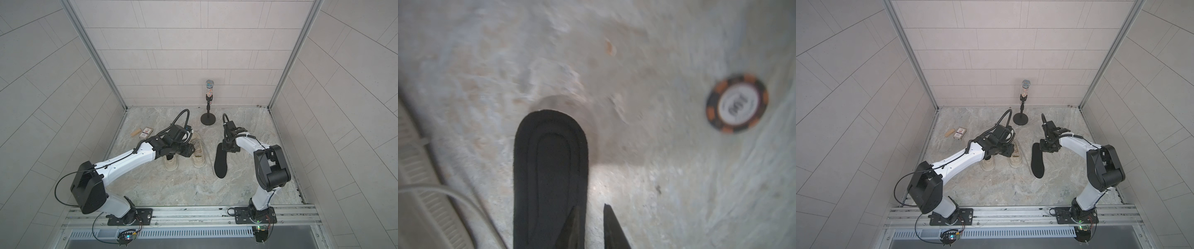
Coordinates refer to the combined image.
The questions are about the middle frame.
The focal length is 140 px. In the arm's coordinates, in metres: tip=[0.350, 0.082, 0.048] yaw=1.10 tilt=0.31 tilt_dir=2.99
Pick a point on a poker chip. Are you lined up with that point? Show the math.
Poker chip: pixel (737, 103)
Spot straight below the gripper: (595, 183)
Error right in the picture ≈ 0.108 m
Error up in the picture ≈ 0.067 m
Picture right, in the arm's axes = (cos(yaw), sin(yaw)) = (cos(1.10), sin(1.10)) = (0.454, 0.891)
Picture up, in the arm's axes = (-sin(yaw), cos(yaw)) = (-0.891, 0.454)
Move = error right × picture right + error up × picture up = 0.108 × (0.454, 0.891) + 0.067 × (-0.891, 0.454) = (-0.011, 0.127) m
Target = tip + move = (0.350, 0.082) + (-0.011, 0.127) = (0.339, 0.209) m
Distance to move = √((-0.011)² + 0.127²) = 0.127 m
Lined up (within 0.02 m)? 0.127 ≥ 0.02, so no
